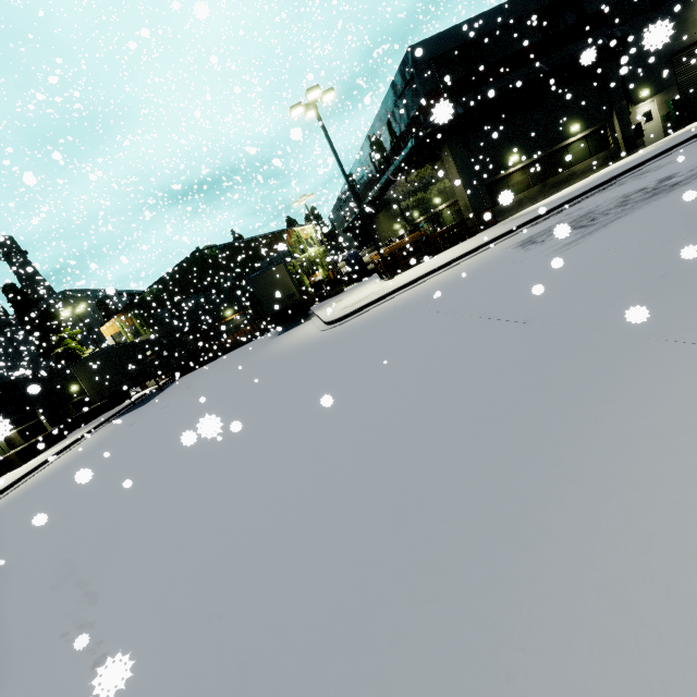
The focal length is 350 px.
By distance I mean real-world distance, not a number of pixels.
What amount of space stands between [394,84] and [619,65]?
13.8 m

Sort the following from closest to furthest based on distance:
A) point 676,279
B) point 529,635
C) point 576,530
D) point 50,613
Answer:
point 529,635, point 576,530, point 50,613, point 676,279

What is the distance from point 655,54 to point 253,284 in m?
29.2

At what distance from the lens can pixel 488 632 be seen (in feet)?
6.15

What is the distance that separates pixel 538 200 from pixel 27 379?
36.5 m

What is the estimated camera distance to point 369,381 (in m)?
6.39

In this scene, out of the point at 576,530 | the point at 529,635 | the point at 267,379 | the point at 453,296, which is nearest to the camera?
the point at 529,635

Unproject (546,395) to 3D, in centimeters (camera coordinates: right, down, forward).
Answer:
(200, 48, 353)

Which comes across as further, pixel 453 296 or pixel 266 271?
pixel 266 271

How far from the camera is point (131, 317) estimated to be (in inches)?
1399

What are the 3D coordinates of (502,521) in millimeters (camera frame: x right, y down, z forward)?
(1082, 1212, 2447)

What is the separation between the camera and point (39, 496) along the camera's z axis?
11.0 m

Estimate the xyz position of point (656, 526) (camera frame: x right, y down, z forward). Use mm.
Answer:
(1725, 998, 1954)

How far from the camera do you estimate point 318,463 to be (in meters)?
4.46

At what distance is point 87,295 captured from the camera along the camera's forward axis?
52375 mm

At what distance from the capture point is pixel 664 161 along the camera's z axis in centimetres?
1455

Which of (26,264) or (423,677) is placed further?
(26,264)

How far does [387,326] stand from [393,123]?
2212cm

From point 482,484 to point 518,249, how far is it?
10.8m

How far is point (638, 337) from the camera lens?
373cm

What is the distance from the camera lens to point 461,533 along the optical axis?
2516 millimetres

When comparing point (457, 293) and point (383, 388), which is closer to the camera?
point (383, 388)

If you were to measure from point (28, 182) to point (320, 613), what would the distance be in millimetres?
5048
